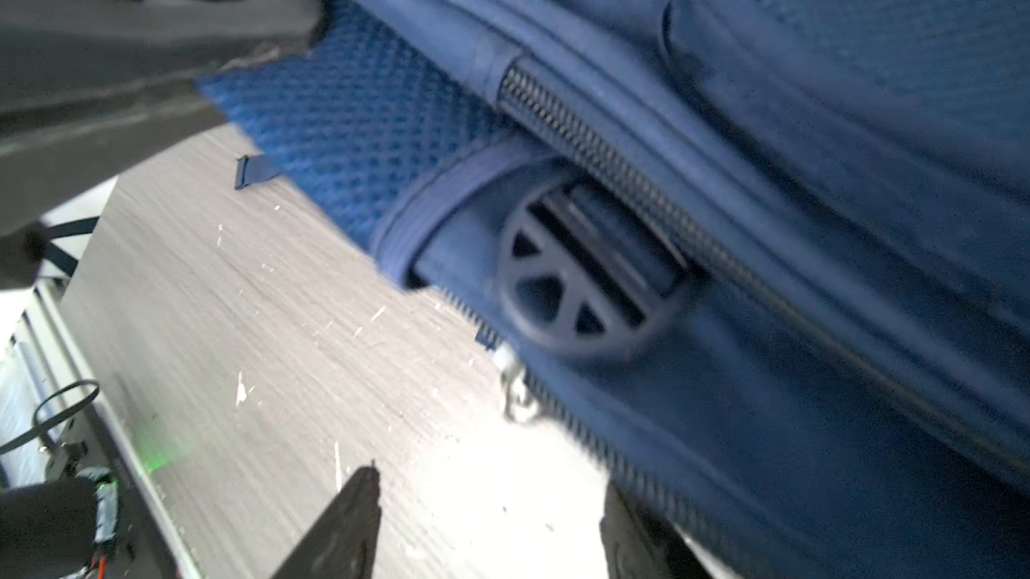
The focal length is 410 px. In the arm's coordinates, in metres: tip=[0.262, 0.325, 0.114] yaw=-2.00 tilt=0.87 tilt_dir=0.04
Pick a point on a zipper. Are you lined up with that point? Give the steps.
Zipper: pixel (527, 101)
Where the gripper would land if lowered straight down: (596, 434)
Offset right in the picture ≈ 0.025 m, after correcting for the viewing angle (in raw pixels, the point is left of the landing spot)
Offset up in the picture ≈ 0.068 m
Picture right, in the arm's axes = (cos(yaw), sin(yaw)) = (cos(-2.00), sin(-2.00)) = (-0.416, -0.909)
Picture up, in the arm's axes = (-sin(yaw), cos(yaw)) = (0.909, -0.416)
Move = offset right * picture right + offset up * picture up = 0.025 * (-0.416, -0.909) + 0.068 * (0.909, -0.416) = (0.051, -0.051) m
Target = tip + move = (0.262, 0.325) + (0.051, -0.051) = (0.313, 0.274) m
Distance to move = sqrt(0.051^2 + (-0.051)^2) = 0.072 m
Lined up (within 0.02 m)? 0.072 >= 0.02, so no
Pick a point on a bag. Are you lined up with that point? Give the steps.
Bag: pixel (713, 125)
Where the gripper would land if lowered straight down: (596, 434)
Offset right in the picture ≈ 0.054 m
Offset up in the picture ≈ 0.059 m
Picture right, in the arm's axes = (cos(yaw), sin(yaw)) = (cos(-2.00), sin(-2.00)) = (-0.416, -0.909)
Picture up, in the arm's axes = (-sin(yaw), cos(yaw)) = (0.909, -0.416)
Move = offset right * picture right + offset up * picture up = 0.054 * (-0.416, -0.909) + 0.059 * (0.909, -0.416) = (0.031, -0.074) m
Target = tip + move = (0.262, 0.325) + (0.031, -0.074) = (0.293, 0.251) m
Distance to move = sqrt(0.031^2 + (-0.074)^2) = 0.080 m
Lined up (within 0.02 m)? 0.080 >= 0.02, so no
